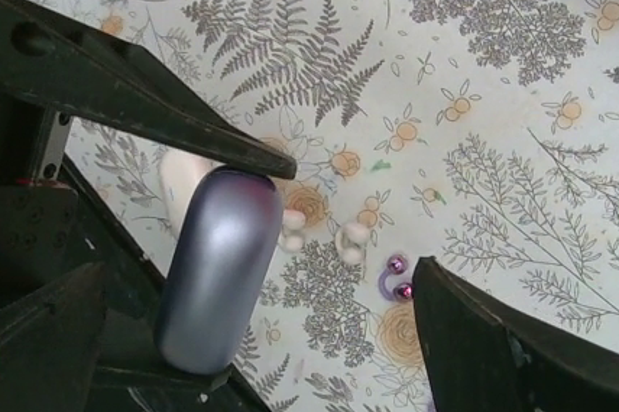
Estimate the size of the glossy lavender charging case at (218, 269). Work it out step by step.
Actual size ≈ 6.1 cm
Edge pixels: (187, 370), (248, 174)
Apparent size = √((248 - 187)² + (370 - 174)²) = 205 px
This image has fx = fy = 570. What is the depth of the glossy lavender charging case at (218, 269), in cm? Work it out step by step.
Depth = focal length × actual size / apparent size = 570 × 6.1 / 205 = 17.0 cm
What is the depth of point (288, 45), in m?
0.40
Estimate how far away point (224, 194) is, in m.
0.16
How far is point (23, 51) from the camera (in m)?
0.14
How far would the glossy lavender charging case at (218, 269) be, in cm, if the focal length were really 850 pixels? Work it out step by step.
Depth = focal length × actual size / apparent size = 850 × 6.1 / 205 = 25.3 cm
